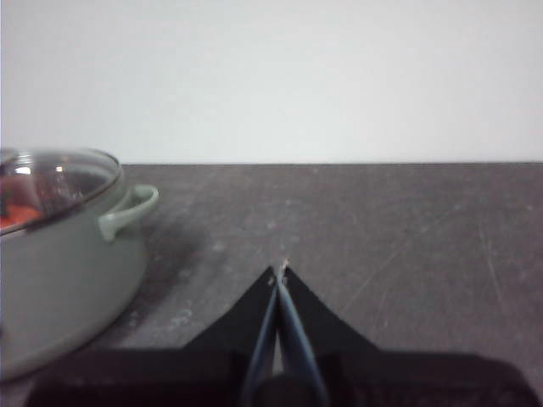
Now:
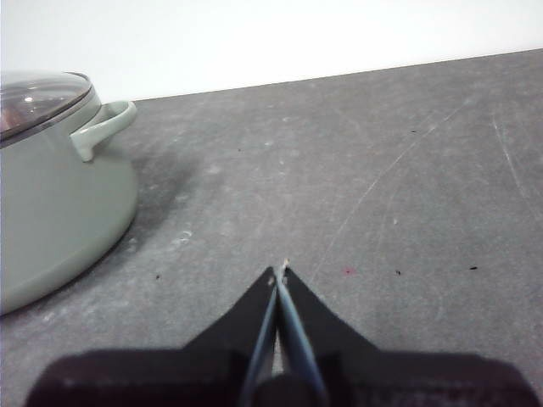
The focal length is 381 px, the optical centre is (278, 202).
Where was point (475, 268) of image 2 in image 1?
hidden
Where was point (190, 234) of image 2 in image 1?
[190, 314]
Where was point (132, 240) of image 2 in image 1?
[134, 313]
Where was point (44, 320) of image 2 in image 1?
hidden
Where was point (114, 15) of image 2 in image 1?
[141, 89]
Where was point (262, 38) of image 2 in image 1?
[274, 124]
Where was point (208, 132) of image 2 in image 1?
[215, 206]
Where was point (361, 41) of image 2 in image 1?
[363, 137]
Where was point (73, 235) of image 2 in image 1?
[84, 309]
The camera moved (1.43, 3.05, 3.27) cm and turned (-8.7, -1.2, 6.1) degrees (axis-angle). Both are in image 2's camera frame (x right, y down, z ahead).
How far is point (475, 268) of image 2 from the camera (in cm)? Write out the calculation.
Same point in image 1: hidden, so can't triangulate
Depth: about 28.0 cm
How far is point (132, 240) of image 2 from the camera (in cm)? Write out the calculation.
Same point in image 1: (134, 313)
Lens distortion: small
Without the rotation = (134, 313) rotated by (8.7, 1.2, -6.1) degrees = (157, 265)
Disparity in x = 157 - 132 = 25 px
Pixels from centre = 157 - 278 = -121 px
Depth = (focal length * move right - pixels from centre * move ahead) / disparity = (381 * 1.43 - (-121) * 3.27) / 25 = (544.83 - (-395.67)) / 25 = 940.5 / 25 = 37.6 cm
